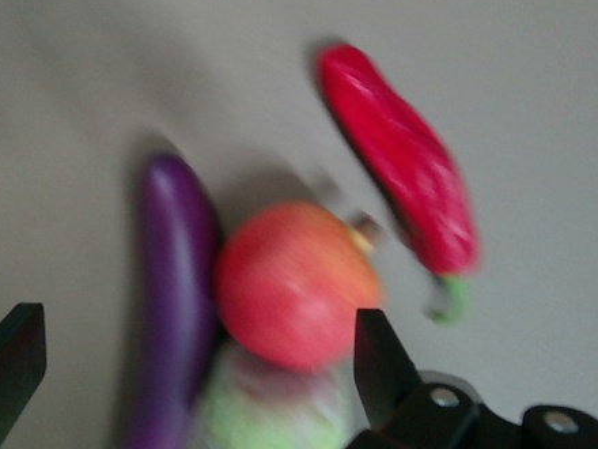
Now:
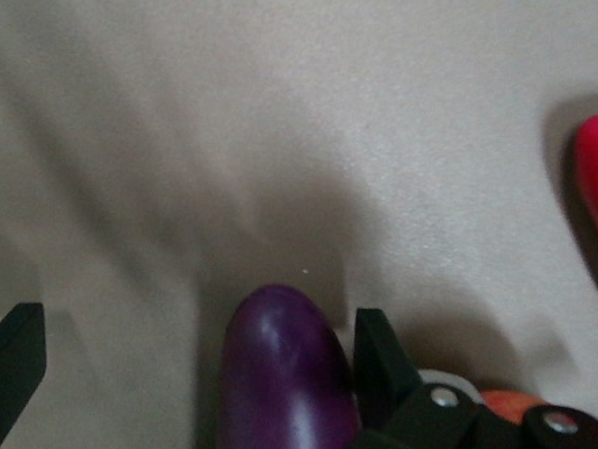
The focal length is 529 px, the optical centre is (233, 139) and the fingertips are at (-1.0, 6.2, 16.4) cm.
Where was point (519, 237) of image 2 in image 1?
[298, 115]
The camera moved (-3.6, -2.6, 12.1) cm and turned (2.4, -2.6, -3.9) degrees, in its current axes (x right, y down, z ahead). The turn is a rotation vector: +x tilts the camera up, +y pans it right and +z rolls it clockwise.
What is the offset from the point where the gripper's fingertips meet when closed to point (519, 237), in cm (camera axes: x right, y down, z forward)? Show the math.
In image 1: (298, 115)
Lens distortion: small
Without the rotation = (298, 115) rotated by (-2.4, 2.6, 3.9) degrees = (323, 142)
Disparity in x = 323 − 519 = -196 px
Pixels from centre = 323 − 233 = 90 px
Depth = (focal length × move right − pixels from centre × move ahead) ÷ disparity = (529 × (-3.6) − 90 × 12.1) ÷ (-196) = (-1904.4 − 1089) ÷ (-196) = -2993.4 ÷ (-196) = 15.3 cm
Right of the camera = (x − centre x) × depth ÷ focal length = (519 − 233) × 15.3 ÷ 529 = 8.3 cm
Down from the camera = (y − centre y) × depth ÷ focal length = (237 − 139) × 15.3 ÷ 529 = 2.8 cm
From the fingertips = (right, down, depth) − fingertips = (8.3, 2.8, 15.3) − (-1.0, 6.2, 16.4) = (9.3, -3.4, -1.1) cm
Between the fingers? no
